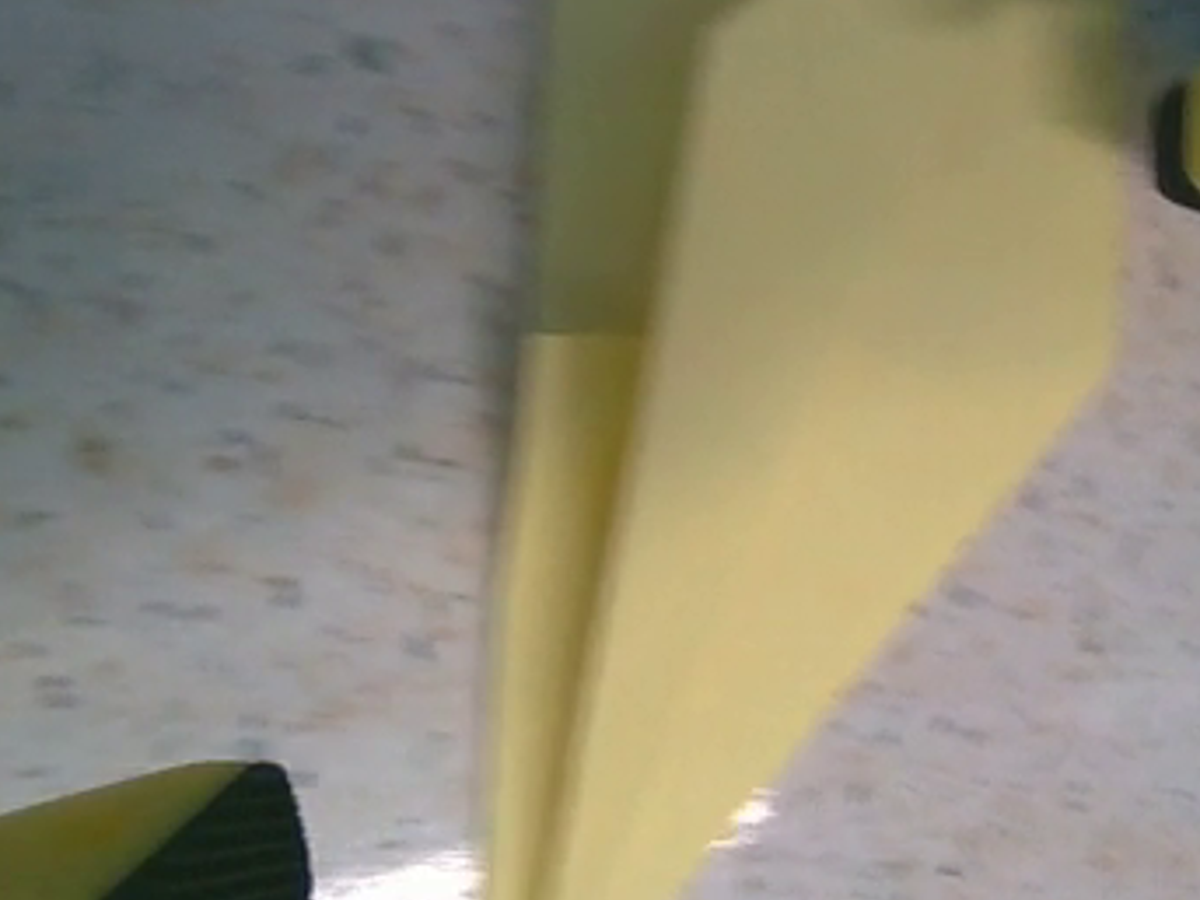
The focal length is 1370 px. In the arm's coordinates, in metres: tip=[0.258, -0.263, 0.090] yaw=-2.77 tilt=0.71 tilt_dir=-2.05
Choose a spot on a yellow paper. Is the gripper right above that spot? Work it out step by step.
Yellow paper: pixel (795, 376)
Going straight down, the gripper lands at: (445, 610)
Gap right in the image ≈ 0.048 m
Gap up in the image ≈ 0.026 m
Image right, in the arm's axes = (cos(yaw), sin(yaw)) = (cos(-2.77), sin(-2.77)) = (-0.932, -0.363)
Image up, in the arm's axes = (-sin(yaw), cos(yaw)) = (0.363, -0.932)
Move = gap right × image right + gap up × image up = 0.048 × (-0.932, -0.363) + 0.026 × (0.363, -0.932) = (-0.035, -0.042) m
New position = tip + move = (0.258, -0.263) + (-0.035, -0.042) = (0.223, -0.305) m
Length of the move = √((-0.035)² + (-0.042)²) = 0.055 m
Lined up (within 0.02 m)? 0.055 ≥ 0.02, so no
